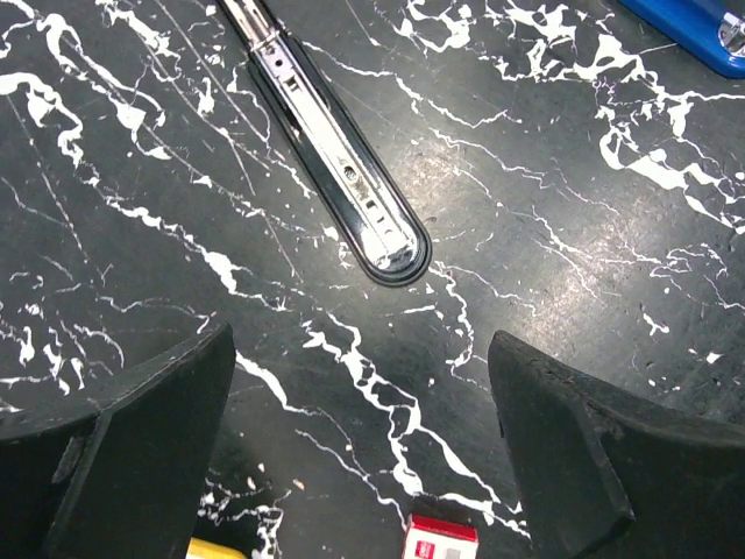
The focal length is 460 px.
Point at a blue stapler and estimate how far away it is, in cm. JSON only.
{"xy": [704, 28], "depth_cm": 23.5}
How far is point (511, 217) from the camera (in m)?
0.254
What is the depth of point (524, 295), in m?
0.253
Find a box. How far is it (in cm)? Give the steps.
Position in the image: (433, 538)
Endpoints: (406, 536), (476, 536)
Apparent size = 476 - 406 = 70 px
Real size ≈ 3.8 cm
Distance = focal length × real size / apparent size = 460 × 3.8 / 70 = 25.0 cm
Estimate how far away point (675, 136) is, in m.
0.245
